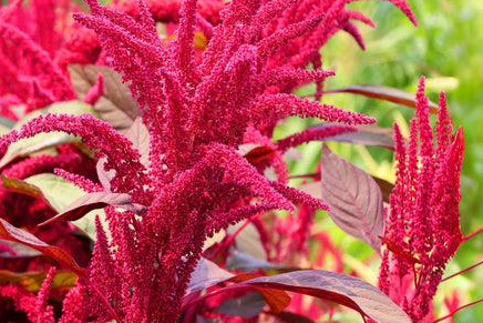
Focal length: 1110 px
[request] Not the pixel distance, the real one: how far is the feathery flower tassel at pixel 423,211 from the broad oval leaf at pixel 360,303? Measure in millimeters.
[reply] Somewhere around 114mm.
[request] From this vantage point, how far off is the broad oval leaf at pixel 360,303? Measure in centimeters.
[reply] I'd say 83cm.
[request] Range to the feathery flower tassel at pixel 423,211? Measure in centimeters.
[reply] It's 90cm away.
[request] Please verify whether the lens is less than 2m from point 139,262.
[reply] Yes
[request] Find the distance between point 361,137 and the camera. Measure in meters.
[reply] 1.17m, roughly.
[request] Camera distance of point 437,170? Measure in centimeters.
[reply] Around 90cm.
